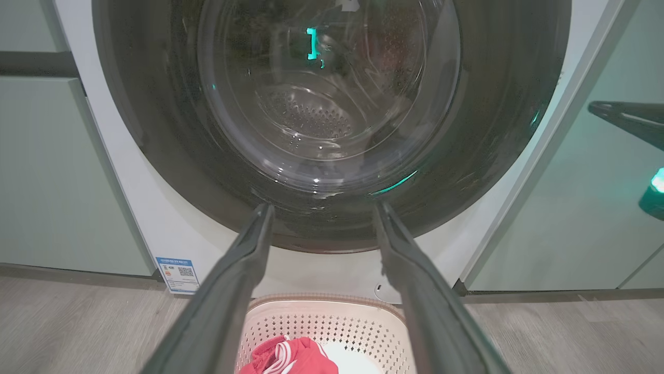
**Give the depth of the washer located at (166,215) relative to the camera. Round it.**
0.42 m

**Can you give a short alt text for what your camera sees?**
A gripper points toward a front-loading washing machine, with a basket holding red fabric on the floor in front of it.

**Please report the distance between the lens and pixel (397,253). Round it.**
0.08 m

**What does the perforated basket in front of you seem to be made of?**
Light pink plastic

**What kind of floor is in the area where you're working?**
A greyish wood-look floor

